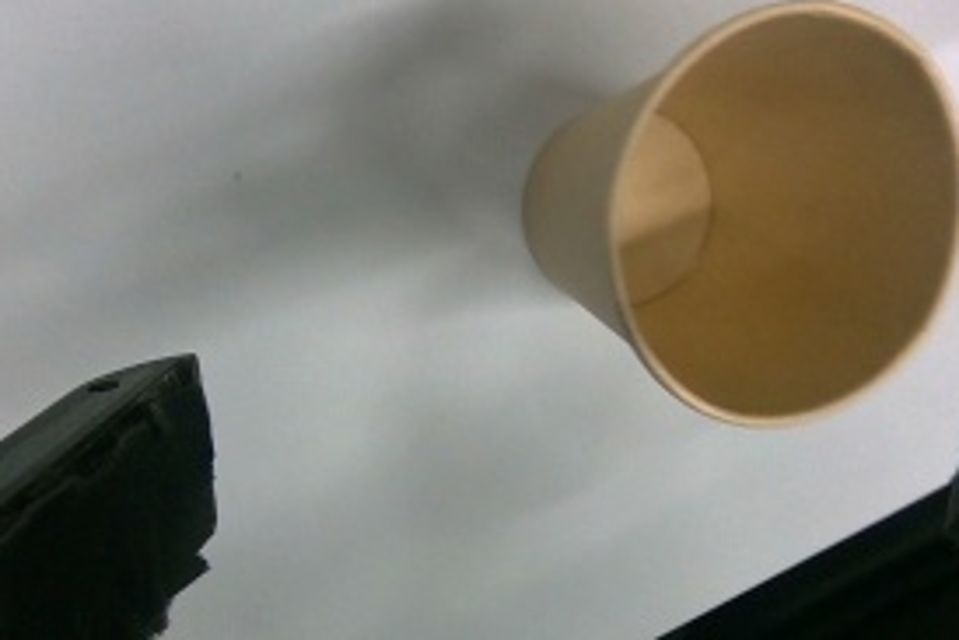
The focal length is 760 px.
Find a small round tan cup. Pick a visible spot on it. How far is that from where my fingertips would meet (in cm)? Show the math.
Where the fingertips would meet: pixel (579, 374), depth ≈ 11.2 cm
Small round tan cup: pixel (743, 208), depth ≈ 19.8 cm
Forward = object depth - fingertip depth = 19.8 - 11.2 = 8.6 cm
Right of the fingertips ≈ 5.1 cm
Down from the fingertips ≈ -4.2 cm
Total distance = √(forward² + right² + down²) = √(8.6² + 5.1² + (-4.2)²) = 10.8 cm
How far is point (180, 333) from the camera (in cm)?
18.3
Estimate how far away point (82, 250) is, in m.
0.173
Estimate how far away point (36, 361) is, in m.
0.176
